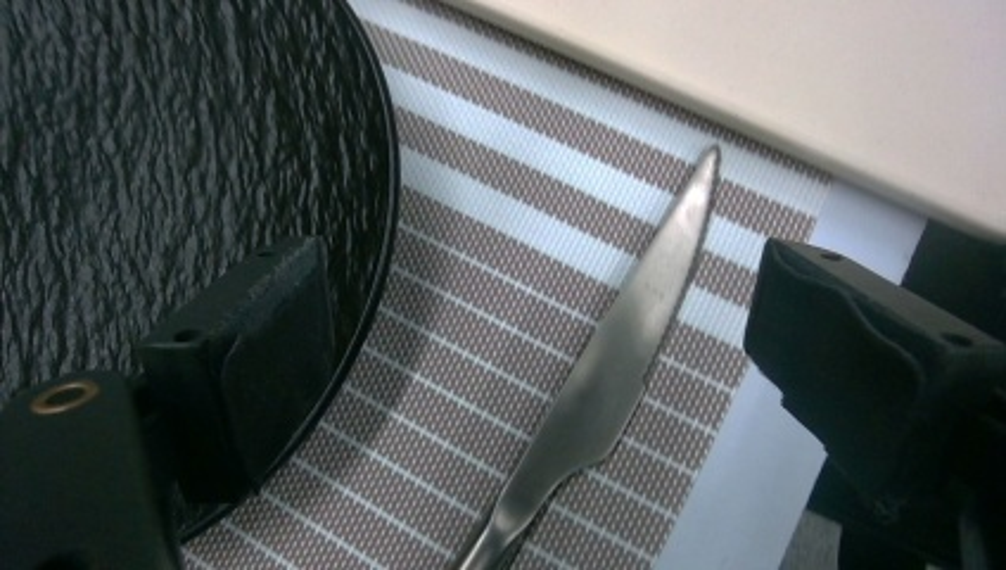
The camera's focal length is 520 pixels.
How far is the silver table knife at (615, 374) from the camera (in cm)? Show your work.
Physical span ≈ 2.0 cm
Edge pixels: (582, 355), (643, 391)
Span in the image = √((643 − 582)² + (391 − 355)²) = 71 px
Distance = focal length × physical span / span in the image = 520 × 2.0 / 71 = 14.6 cm
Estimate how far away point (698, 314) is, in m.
0.150
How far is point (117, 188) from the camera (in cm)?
16.0
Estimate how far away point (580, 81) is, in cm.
16.6
